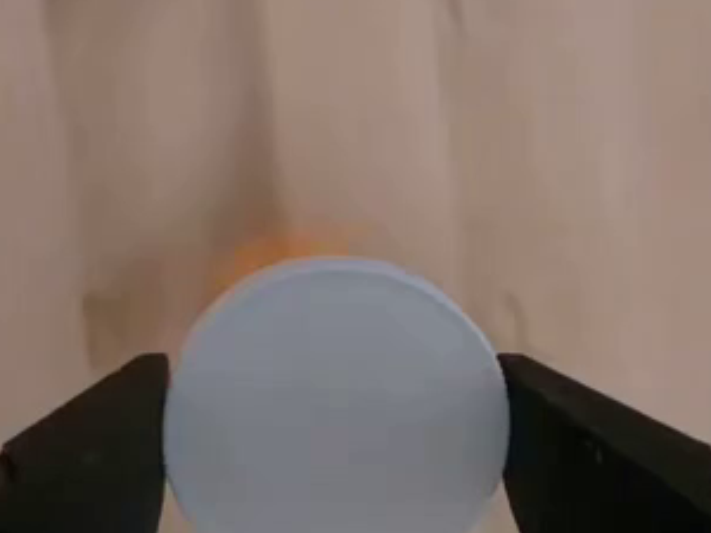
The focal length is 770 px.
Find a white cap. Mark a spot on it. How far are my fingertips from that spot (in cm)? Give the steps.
Where the fingertips would meet: pixel (342, 379), depth ~ 10.9 cm
White cap: pixel (337, 403), depth ~ 9.5 cm
Forward = object depth - fingertip depth = 9.5 - 10.9 = -1.4 cm
Right of the fingertips ~ -0.2 cm
Down from the fingertips ~ 0.1 cm
Distance = sqrt(forward**2 + right**2 + down**2) = sqrt((-1.4)**2 + (-0.2)**2 + 0.1**2) = 1.4 cm
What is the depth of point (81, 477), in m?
0.069
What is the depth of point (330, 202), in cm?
18.5
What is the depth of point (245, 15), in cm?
18.2
